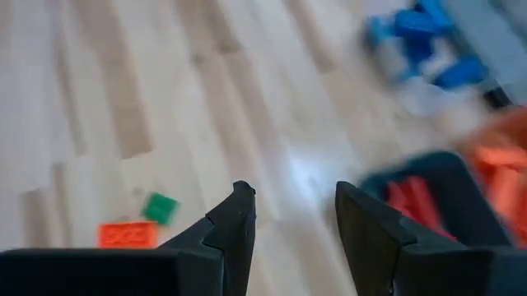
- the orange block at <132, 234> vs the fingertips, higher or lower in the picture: Lower.
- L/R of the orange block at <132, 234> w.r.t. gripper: Left.
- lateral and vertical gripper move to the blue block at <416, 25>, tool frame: Right by 202 millimetres, up by 89 millimetres.
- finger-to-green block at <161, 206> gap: 264 millimetres.
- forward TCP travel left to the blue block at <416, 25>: 325 millimetres.
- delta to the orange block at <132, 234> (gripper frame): Left by 169 millimetres, down by 147 millimetres, forward by 162 millimetres.
